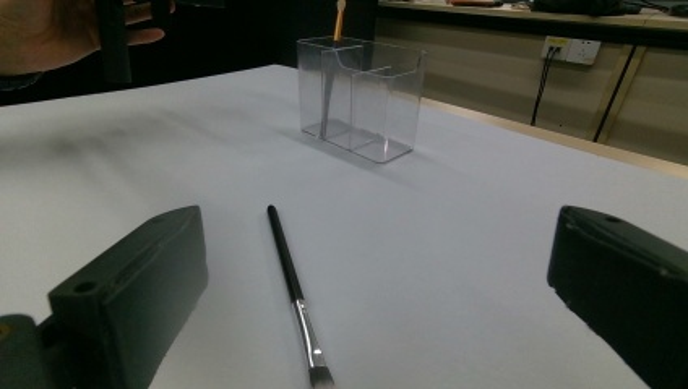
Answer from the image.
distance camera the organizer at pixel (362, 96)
32.6 cm
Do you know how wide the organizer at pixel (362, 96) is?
13.2 cm
